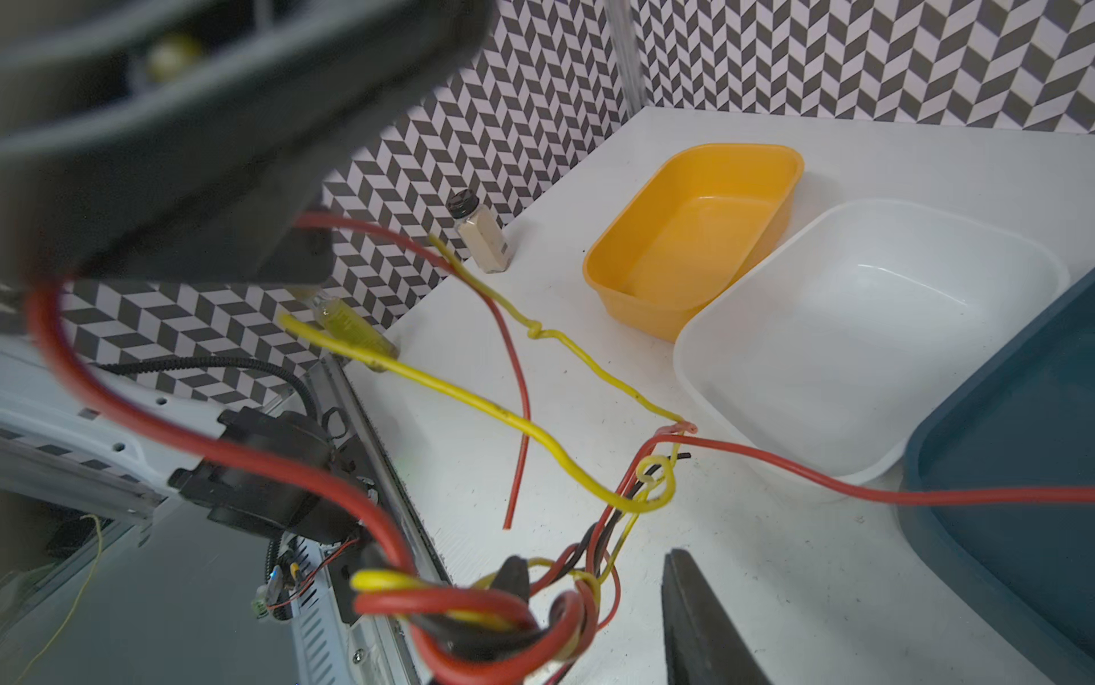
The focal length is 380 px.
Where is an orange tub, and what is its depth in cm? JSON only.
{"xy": [701, 224], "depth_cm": 51.9}
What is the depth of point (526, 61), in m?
0.654
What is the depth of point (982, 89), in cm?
42.7
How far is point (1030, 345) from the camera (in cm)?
24.4
